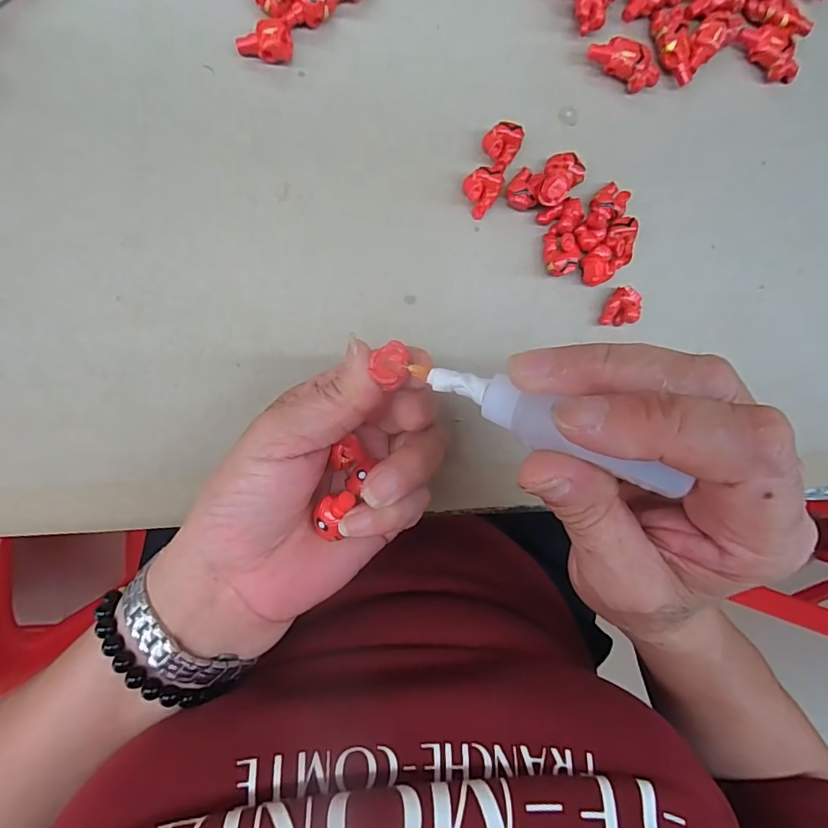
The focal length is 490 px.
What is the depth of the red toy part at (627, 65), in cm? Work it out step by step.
Edges: (594, 43), (651, 87)
Real size ≈ 3.9 cm
Apparent size = sqrt((651 - 594)^2 + (87 - 43)^2) = 72 px
Depth = focal length * real size / apparent size = 490 * 3.9 / 72 = 26.5 cm
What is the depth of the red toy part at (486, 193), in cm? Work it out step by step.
Edges: (480, 166), (480, 220)
Real size ≈ 2.8 cm
Apparent size = 220 - 166 = 54 px
Depth = focal length * real size / apparent size = 490 * 2.8 / 54 = 25.4 cm
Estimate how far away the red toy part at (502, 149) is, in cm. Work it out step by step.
Edges: (520, 126), (492, 167)
Real size ≈ 2.6 cm
Apparent size = sqrt((520 - 492)^2 + (167 - 126)^2) = 50 px
Depth = focal length * real size / apparent size = 490 * 2.6 / 50 = 25.5 cm
